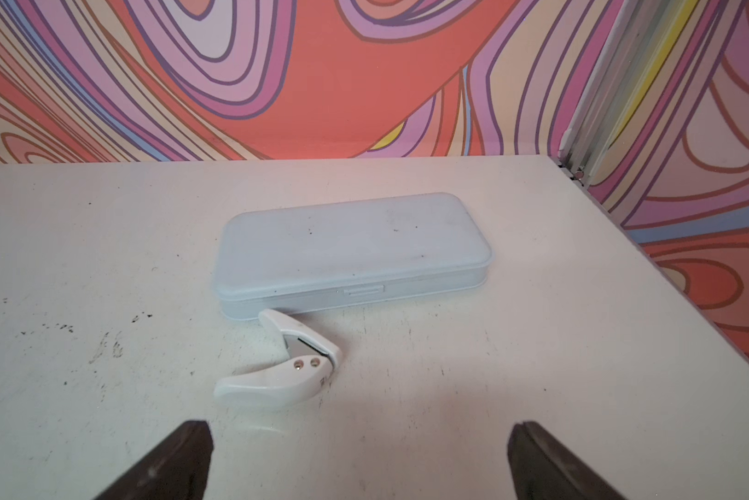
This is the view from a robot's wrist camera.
Measured along the approach axis, the fingertips are short of the storage box at pixel 321,257 by 0.14 m.
Taken left-right from the claw, the storage box at pixel 321,257 is located 0.04 m to the left.
